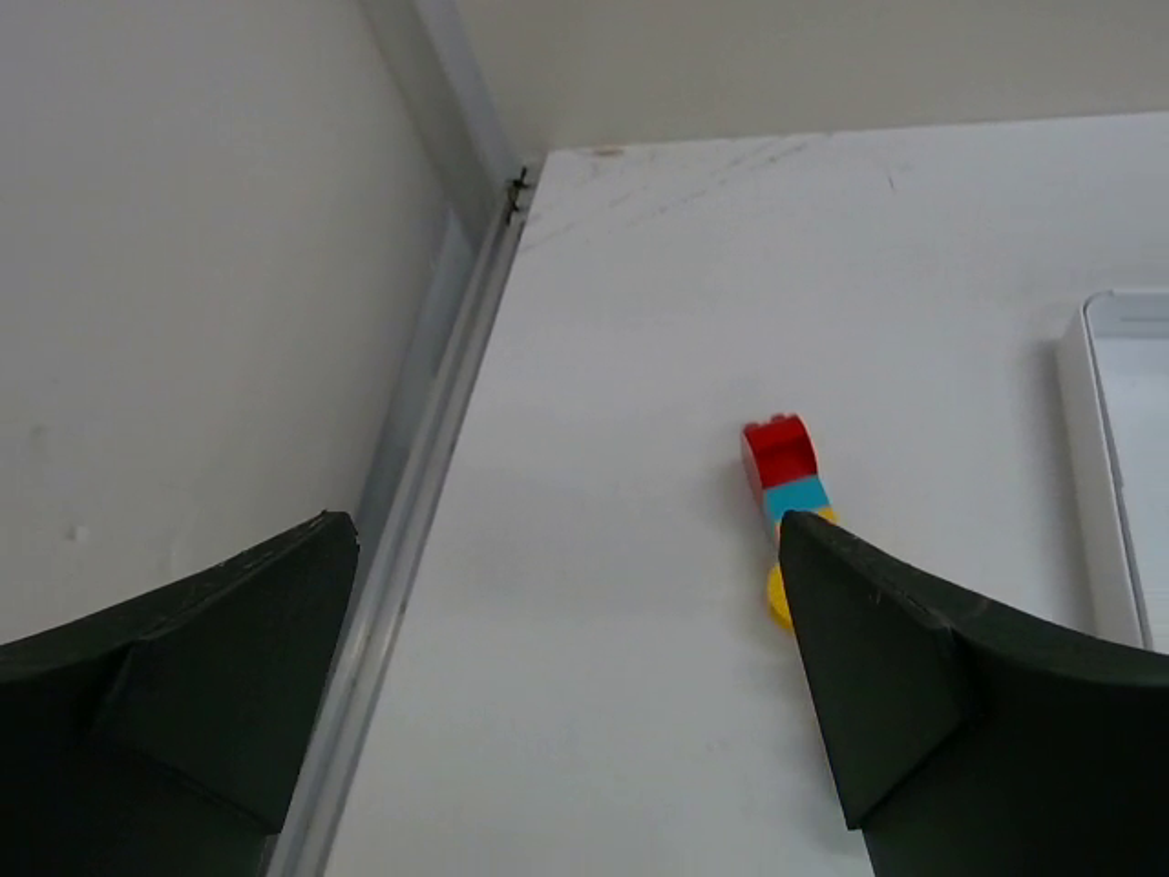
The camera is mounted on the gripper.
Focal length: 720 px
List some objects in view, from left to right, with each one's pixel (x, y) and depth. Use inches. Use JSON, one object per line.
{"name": "colorful toy block", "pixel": [780, 464], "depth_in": 15.2}
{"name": "white plastic tray", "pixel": [1115, 353], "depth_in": 16.8}

